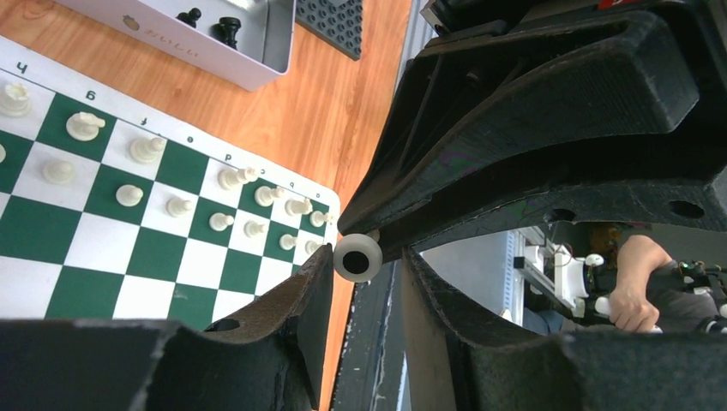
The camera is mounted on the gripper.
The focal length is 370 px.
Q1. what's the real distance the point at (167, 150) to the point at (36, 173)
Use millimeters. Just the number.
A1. 85

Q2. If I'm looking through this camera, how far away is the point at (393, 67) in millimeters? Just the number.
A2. 570

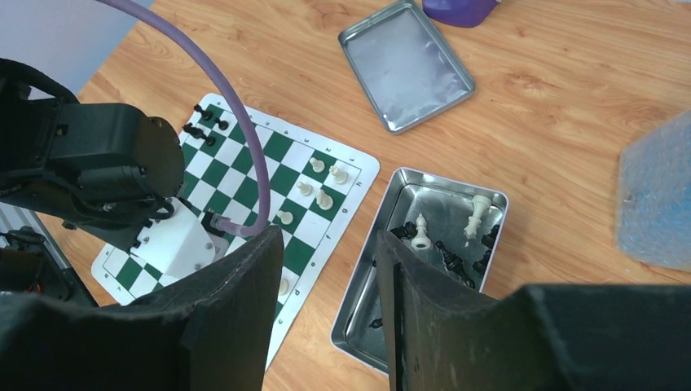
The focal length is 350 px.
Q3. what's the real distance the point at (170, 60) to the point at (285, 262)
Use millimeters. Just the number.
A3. 468

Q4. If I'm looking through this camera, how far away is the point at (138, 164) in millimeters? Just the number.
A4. 213

